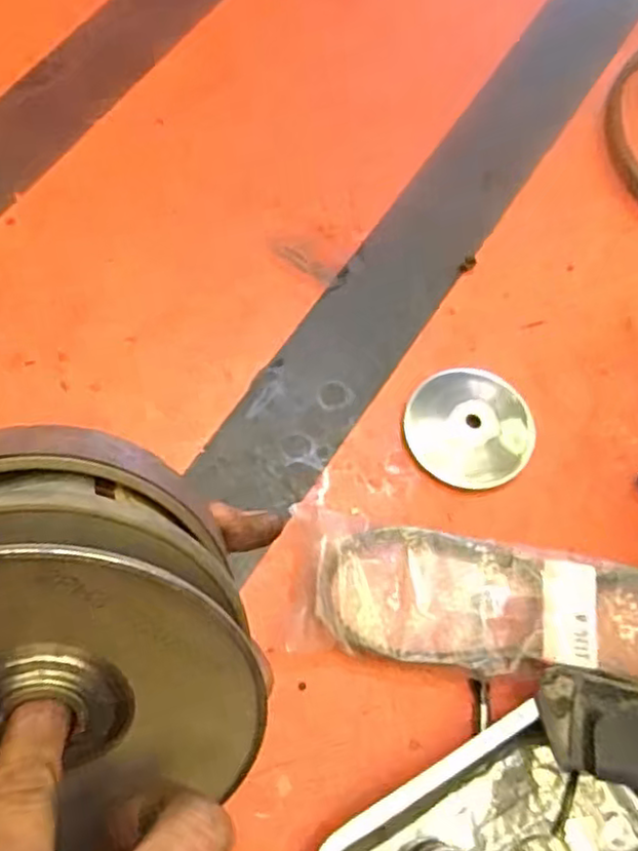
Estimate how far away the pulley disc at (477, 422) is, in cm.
61.2
